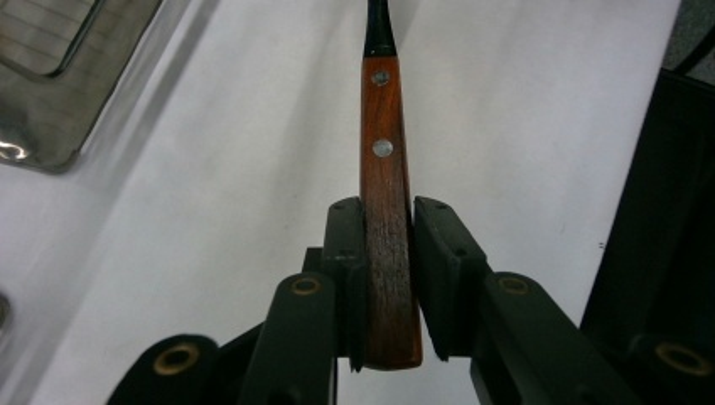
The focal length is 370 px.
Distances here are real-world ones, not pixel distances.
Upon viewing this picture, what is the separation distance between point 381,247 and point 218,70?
13.7 cm

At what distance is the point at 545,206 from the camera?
0.577ft

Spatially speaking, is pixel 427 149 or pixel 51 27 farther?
pixel 427 149

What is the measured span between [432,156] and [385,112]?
0.080 m

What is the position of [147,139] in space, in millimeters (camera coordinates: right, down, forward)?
(-98, -30, 170)

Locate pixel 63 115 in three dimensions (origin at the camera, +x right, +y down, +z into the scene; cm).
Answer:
(-12.1, -3.6, 14.9)

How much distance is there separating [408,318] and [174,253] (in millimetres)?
125

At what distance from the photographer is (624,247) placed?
214 millimetres

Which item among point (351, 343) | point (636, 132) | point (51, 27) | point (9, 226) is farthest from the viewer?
point (636, 132)

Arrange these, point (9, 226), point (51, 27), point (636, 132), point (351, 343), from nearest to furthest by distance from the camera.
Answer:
point (351, 343)
point (51, 27)
point (9, 226)
point (636, 132)

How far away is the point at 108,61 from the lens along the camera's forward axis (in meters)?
0.160

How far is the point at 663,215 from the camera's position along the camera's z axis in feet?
0.715

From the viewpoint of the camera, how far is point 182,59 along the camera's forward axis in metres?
0.176

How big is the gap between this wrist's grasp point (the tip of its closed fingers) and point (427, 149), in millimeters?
75

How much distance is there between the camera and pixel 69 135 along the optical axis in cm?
15.6

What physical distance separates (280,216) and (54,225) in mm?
101

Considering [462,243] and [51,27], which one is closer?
[462,243]

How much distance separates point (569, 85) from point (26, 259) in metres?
0.269

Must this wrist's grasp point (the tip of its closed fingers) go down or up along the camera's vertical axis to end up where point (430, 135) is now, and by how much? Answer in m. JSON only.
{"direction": "up", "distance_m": 0.040}

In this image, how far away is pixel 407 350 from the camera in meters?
0.080

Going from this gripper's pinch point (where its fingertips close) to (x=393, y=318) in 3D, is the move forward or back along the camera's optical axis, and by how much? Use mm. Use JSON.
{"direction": "back", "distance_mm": 31}

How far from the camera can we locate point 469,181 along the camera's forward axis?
17.5 centimetres

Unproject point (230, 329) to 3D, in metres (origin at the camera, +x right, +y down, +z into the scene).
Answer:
(-0.056, 0.056, 0.161)

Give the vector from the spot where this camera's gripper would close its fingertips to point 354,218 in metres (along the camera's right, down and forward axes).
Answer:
(-0.010, -0.004, -0.027)

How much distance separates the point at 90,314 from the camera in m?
0.159

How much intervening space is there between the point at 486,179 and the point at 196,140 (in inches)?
5.47
